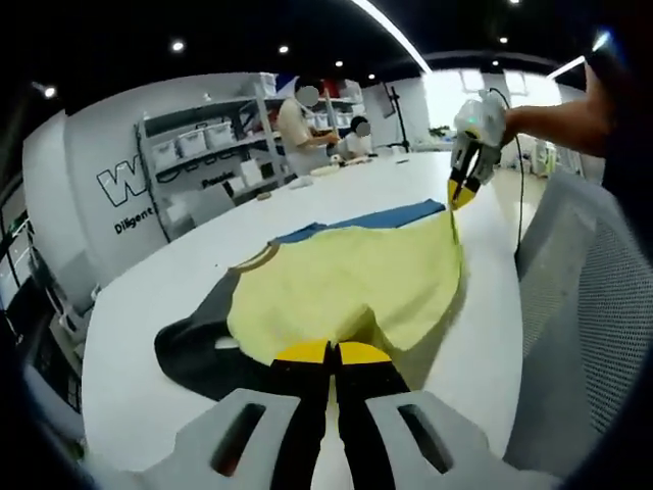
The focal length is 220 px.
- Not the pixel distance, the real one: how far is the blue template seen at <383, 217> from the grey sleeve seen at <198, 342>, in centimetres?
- About 47.0 cm
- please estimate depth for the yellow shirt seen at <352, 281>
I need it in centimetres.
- About 31.2 cm
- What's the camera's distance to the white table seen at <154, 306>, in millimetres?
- About 356 mm
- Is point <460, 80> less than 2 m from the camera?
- No
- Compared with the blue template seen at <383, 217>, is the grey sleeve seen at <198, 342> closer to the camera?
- Yes
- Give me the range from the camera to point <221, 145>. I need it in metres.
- About 1.875 m
